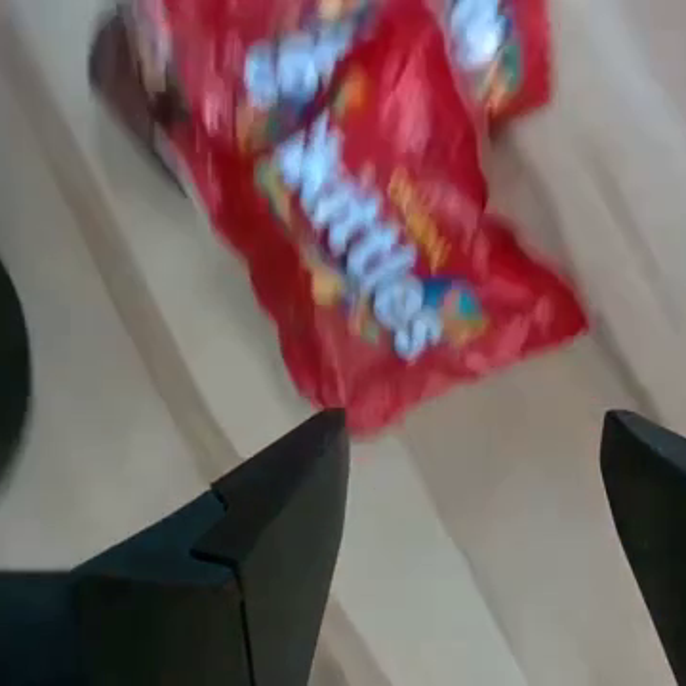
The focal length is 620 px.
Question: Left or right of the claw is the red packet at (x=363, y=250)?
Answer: Left.

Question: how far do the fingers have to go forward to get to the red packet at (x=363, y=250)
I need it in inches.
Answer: 1.1 in.

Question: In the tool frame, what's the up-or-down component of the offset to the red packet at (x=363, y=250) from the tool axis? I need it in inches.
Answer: Up 1.1 in.

